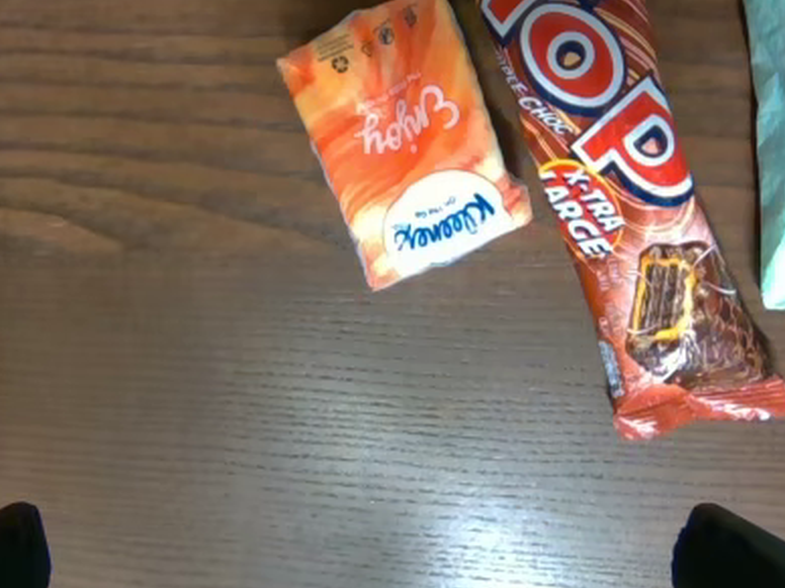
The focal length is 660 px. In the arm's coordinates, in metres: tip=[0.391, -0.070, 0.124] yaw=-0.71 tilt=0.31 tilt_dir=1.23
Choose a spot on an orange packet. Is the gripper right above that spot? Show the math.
Orange packet: at (383, 85)
Spot straight below the gripper: (401, 343)
Error right in the picture ≈ -0.005 m
Error up in the picture ≈ 0.080 m
Picture right, in the arm's axes = (cos(yaw), sin(yaw)) = (cos(-0.71), sin(-0.71)) = (0.758, -0.652)
Picture up, in the arm's axes = (-sin(yaw), cos(yaw)) = (0.652, 0.758)
Move = error right × picture right + error up × picture up = -0.005 × (0.758, -0.652) + 0.080 × (0.652, 0.758) = (0.048, 0.064) m
New position = tip + move = (0.391, -0.070) + (0.048, 0.064) = (0.439, -0.006) m
Distance to move = √(0.048² + 0.064²) = 0.080 m
Lined up (within 0.02 m)? 0.080 ≥ 0.02, so no
